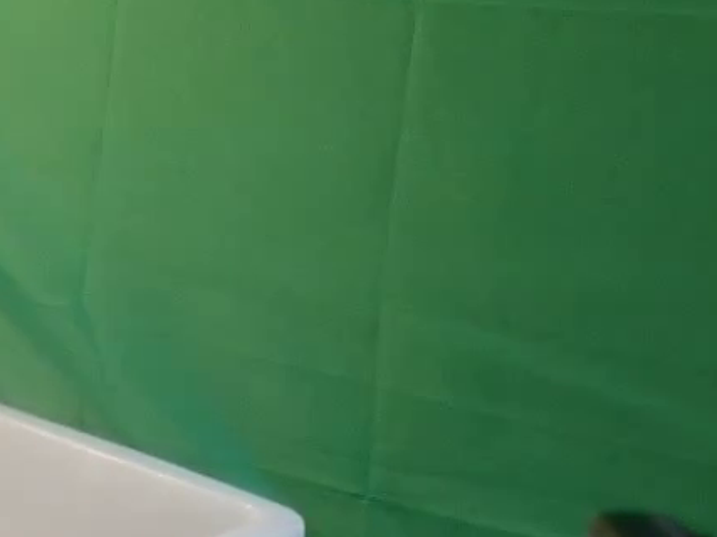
Measure how far the spot at pixel (x=247, y=180) and the spot at pixel (x=94, y=521) are from each other. I need it in millimetres.
=> 201
What is the depth value of the spot at pixel (x=94, y=103)? I need it in millimetres.
=> 825
the depth at the spot at pixel (x=94, y=521)? I need it in millimetres.
=> 810
how far away is the spot at pixel (x=68, y=237) from the camera in this shot
I need it in millimetres.
=> 840
Report the depth value at the spot at pixel (x=219, y=363). I need it in millimetres.
=> 801
